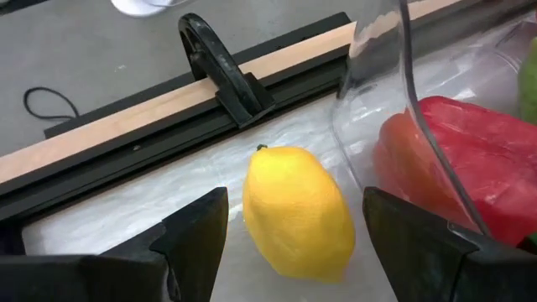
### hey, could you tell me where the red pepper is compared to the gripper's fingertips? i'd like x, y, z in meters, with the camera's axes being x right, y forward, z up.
(0.070, -0.001, 0.017)

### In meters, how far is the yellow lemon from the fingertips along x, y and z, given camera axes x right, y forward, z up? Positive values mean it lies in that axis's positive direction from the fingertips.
(0.001, -0.001, -0.005)

